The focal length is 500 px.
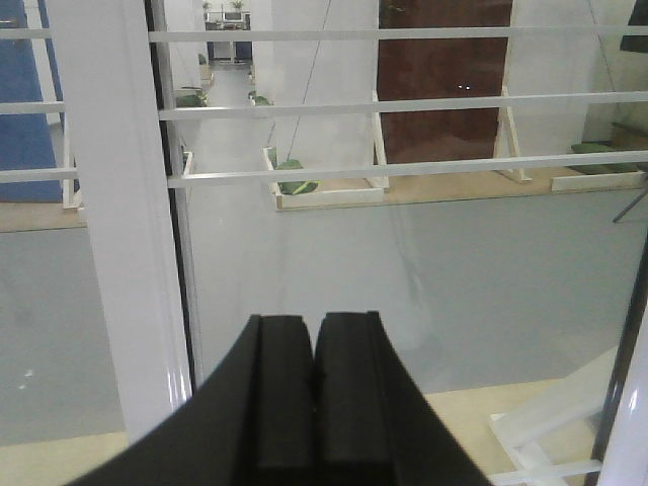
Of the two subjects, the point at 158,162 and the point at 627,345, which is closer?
the point at 158,162

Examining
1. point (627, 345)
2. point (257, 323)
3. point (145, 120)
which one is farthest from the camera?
point (627, 345)

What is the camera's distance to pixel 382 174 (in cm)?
49.3

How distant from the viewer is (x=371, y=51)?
0.47 meters

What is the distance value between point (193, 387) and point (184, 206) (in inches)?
8.82

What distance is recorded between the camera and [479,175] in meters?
0.50

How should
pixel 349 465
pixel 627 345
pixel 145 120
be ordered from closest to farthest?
pixel 349 465 < pixel 145 120 < pixel 627 345

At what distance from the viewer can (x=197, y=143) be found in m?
0.44

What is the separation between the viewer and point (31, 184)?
1.558ft

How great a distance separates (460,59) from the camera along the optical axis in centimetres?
48.3

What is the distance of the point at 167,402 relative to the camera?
55.0cm

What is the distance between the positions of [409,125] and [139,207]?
0.27 meters

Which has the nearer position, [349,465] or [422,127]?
[349,465]

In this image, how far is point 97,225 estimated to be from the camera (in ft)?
1.54

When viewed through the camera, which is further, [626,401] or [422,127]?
[626,401]

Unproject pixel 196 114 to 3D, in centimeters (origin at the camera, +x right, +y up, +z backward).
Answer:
(-10.1, 9.6, -44.7)

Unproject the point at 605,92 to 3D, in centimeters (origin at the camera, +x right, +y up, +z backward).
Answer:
(31.2, 13.8, -53.7)

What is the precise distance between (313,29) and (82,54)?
0.641 ft

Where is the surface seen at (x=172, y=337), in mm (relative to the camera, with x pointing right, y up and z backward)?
(-141, -118, -519)

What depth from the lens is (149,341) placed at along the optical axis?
0.52 m

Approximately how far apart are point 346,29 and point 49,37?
252mm

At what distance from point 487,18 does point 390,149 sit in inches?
5.78
